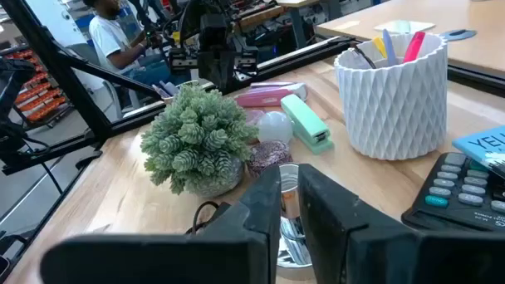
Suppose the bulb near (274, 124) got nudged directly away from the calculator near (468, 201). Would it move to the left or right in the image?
left

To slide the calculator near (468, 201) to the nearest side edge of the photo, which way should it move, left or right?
right

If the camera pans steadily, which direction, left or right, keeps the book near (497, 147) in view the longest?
right

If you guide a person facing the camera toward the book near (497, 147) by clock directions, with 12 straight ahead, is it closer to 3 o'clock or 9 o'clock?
9 o'clock

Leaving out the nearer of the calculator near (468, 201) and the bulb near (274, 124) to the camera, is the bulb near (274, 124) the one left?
yes

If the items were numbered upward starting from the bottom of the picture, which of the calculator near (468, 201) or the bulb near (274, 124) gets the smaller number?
the calculator

